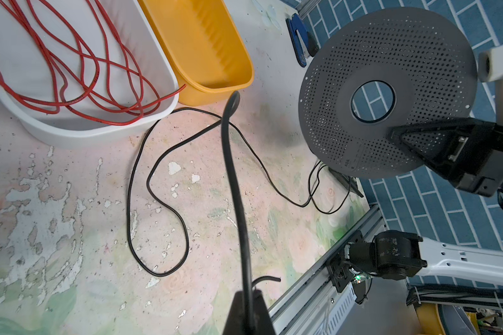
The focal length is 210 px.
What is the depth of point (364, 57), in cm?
27.5
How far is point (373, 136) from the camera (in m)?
0.299
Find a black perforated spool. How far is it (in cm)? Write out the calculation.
Location: (403, 47)
Endpoints: (330, 39), (419, 122)
Size in pixels = √((419 − 330)² + (122 − 39)²) = 122 px
Physical size ≈ 15.3 cm
Distance = focal length × physical size ÷ size in pixels = 210 × 15.3 ÷ 122 = 26.3 cm
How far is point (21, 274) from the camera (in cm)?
19.4
